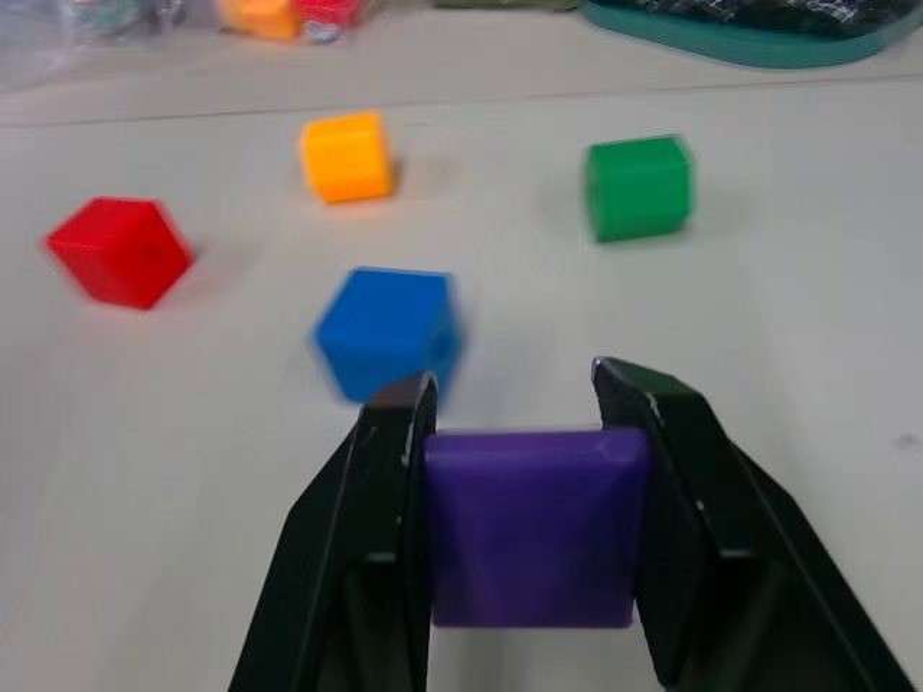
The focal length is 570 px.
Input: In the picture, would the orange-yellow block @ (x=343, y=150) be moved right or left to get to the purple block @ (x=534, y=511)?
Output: Right.
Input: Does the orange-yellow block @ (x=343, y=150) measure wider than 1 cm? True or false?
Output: True.
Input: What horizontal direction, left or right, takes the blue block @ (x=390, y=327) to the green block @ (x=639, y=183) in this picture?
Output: Right.
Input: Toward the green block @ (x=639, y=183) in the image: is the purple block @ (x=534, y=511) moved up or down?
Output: Up.
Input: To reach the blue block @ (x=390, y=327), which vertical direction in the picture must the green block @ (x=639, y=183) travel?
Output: Down.
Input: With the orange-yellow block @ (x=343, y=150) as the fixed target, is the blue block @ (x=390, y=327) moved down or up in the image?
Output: Up.
